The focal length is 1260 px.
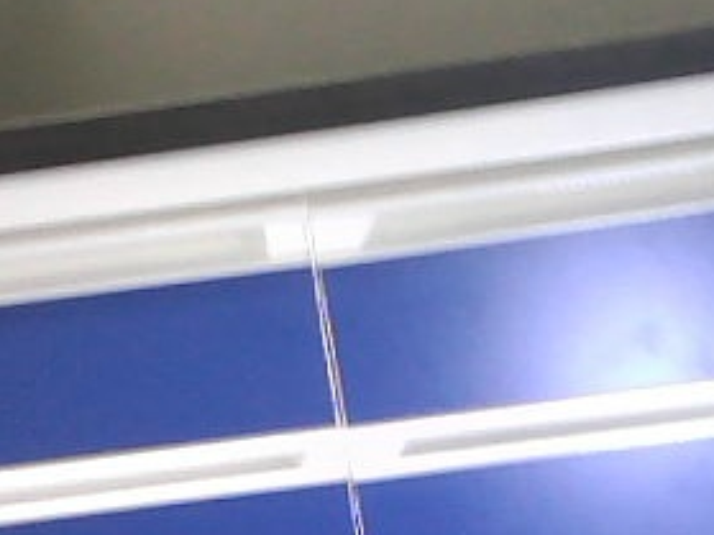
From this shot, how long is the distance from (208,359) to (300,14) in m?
0.17

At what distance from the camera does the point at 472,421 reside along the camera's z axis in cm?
66.2

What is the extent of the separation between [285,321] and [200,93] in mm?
129

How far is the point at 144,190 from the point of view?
56.1 cm

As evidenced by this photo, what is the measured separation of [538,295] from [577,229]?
0.04 m

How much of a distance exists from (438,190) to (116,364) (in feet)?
0.61

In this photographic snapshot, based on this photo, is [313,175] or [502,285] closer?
[313,175]

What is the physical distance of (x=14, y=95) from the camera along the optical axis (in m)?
0.56

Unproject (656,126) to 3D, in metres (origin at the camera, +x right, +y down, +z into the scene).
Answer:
(0.129, -0.060, 0.553)

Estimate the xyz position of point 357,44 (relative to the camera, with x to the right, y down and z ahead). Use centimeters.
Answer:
(0.0, -9.7, 56.0)

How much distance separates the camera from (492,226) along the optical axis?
1.942 feet

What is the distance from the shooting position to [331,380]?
0.64 metres

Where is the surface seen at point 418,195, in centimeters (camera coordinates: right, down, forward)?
(2.8, -3.2, 57.5)

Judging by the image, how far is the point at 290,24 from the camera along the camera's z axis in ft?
1.93

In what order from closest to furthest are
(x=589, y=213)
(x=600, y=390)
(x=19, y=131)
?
1. (x=19, y=131)
2. (x=589, y=213)
3. (x=600, y=390)

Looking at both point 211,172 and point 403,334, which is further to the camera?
point 403,334

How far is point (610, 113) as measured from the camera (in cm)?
54.7

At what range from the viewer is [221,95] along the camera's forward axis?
53.8cm

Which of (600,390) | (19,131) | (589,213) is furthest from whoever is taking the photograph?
(600,390)

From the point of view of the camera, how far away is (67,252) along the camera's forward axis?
58.4 centimetres

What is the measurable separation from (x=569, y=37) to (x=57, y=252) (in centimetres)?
24.8

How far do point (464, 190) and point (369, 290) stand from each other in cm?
7.2

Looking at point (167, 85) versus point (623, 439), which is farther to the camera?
point (623, 439)
